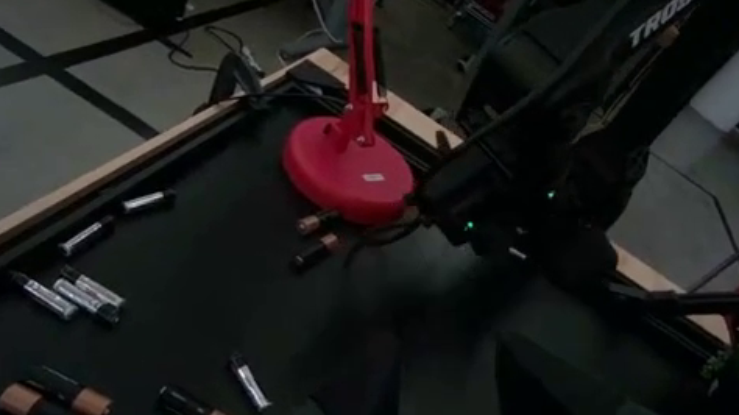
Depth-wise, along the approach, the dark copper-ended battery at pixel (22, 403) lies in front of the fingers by 12.5 cm.
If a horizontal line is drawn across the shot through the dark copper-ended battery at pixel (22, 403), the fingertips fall above it.
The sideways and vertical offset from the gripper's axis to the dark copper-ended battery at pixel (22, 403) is 20.6 cm left and 10.2 cm down.
